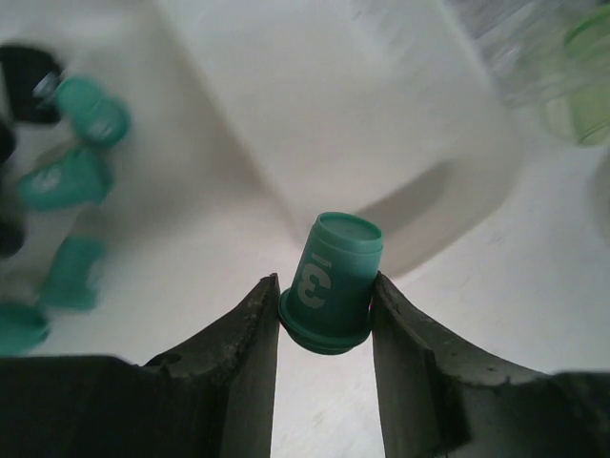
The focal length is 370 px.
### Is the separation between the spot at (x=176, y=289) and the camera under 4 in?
No

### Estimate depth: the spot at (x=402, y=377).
3.6 in

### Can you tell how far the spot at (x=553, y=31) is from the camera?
11.7 in

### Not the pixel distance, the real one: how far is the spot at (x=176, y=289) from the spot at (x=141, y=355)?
1.9 in

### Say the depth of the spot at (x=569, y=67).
12.1 in

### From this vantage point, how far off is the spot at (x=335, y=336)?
5.0 in

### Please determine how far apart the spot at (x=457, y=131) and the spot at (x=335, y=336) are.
9.3 in

